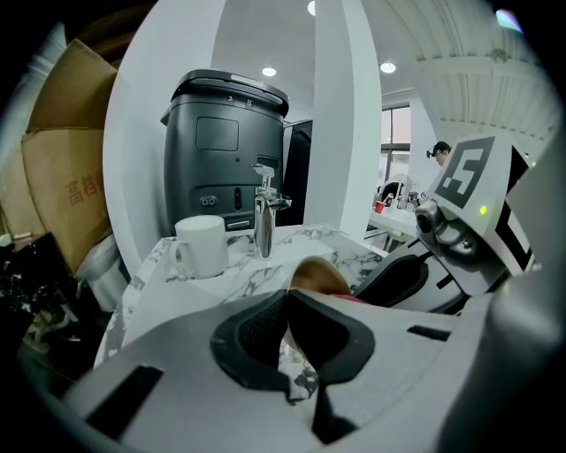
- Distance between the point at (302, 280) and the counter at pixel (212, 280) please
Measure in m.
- 0.164 meters
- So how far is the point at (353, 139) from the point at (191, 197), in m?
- 0.614 meters
